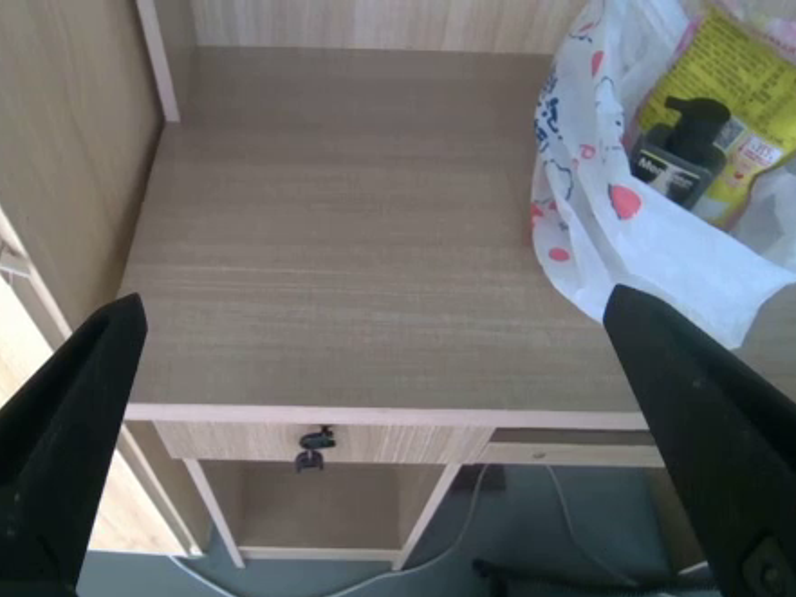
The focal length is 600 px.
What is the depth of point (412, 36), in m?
0.664
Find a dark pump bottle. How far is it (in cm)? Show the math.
Pixel: (675, 156)
Edge pixels: (655, 124), (721, 168)
Span in pixels = sqrt((721 - 655)**2 + (168 - 124)**2) = 79 px
True span ~ 5.8 cm
Distance = focal length * true span / span in pixels = 600 * 5.8 / 79 = 44.1 cm
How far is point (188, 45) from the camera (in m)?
0.633
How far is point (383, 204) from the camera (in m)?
0.542
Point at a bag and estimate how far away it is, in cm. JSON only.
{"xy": [616, 235], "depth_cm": 43.7}
